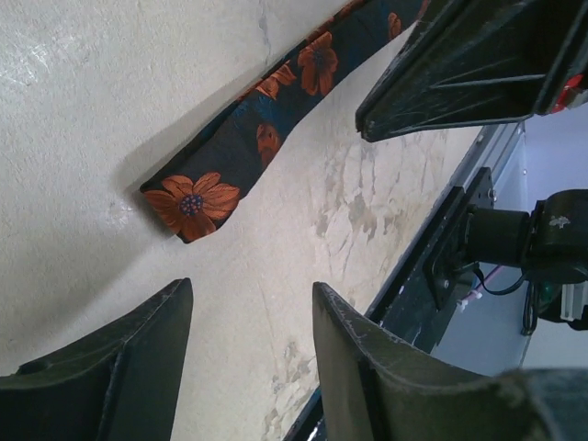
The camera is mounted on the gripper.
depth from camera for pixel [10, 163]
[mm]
Looks like 131 mm.
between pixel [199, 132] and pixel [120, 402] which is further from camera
Pixel [199, 132] is the farther one.
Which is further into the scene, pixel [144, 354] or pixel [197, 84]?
Pixel [197, 84], it's more distant.
